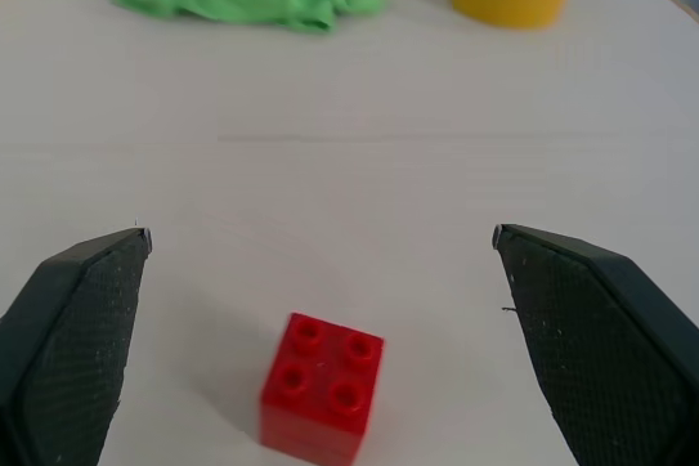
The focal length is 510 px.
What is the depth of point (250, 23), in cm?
38.8
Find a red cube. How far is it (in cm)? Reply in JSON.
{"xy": [318, 390], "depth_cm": 15.1}
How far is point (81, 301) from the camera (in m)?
0.070
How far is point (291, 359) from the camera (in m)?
0.157
